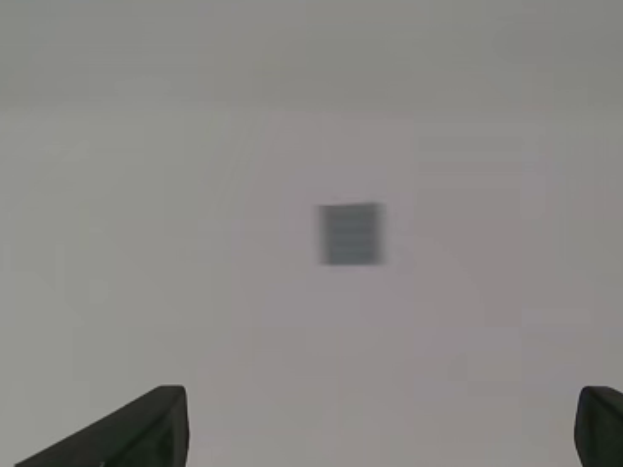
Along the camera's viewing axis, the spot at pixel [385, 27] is 26.4 cm out.
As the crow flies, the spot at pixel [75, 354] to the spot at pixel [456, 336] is 14.7 cm.
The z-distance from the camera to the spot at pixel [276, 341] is 25.2 cm.
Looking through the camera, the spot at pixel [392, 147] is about 26.1 cm away.
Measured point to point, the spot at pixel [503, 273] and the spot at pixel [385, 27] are 10.6 cm apart.
